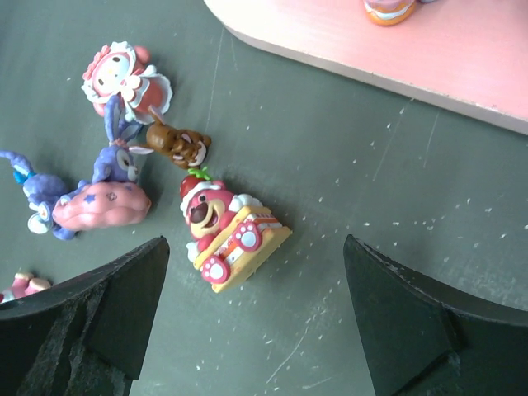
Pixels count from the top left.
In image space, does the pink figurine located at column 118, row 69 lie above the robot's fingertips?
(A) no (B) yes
B

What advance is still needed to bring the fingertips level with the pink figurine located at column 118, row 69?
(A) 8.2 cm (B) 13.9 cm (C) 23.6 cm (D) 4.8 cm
B

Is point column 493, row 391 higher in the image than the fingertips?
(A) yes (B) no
B

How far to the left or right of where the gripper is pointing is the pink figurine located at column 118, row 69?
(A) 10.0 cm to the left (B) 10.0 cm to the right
A

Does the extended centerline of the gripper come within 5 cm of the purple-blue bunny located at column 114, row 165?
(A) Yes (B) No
B

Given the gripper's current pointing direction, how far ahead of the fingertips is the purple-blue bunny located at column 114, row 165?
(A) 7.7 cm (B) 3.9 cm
A

